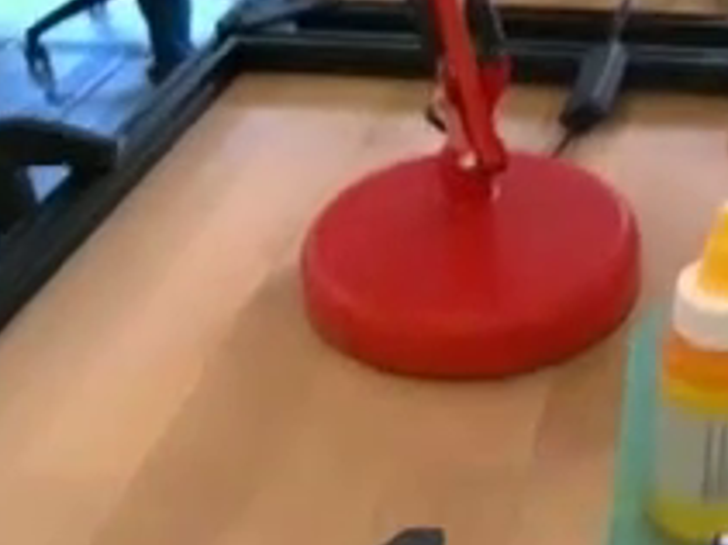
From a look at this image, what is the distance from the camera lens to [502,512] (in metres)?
0.38

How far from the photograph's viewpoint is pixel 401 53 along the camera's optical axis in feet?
2.21

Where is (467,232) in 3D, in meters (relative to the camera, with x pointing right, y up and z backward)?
(0.046, 0.016, -0.480)

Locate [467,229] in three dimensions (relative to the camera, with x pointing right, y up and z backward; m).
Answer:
(0.046, 0.018, -0.482)

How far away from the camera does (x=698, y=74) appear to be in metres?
0.62

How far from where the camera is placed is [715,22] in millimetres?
655

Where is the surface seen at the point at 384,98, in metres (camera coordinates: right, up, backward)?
(0.015, 0.099, -0.663)

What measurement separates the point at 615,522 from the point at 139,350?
21.9cm

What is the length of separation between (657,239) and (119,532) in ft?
0.89

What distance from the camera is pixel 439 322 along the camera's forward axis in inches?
17.19

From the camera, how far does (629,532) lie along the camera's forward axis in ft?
1.20

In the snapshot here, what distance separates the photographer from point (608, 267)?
450 mm

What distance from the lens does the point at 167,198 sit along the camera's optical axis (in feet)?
1.94

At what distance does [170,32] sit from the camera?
260.8 cm
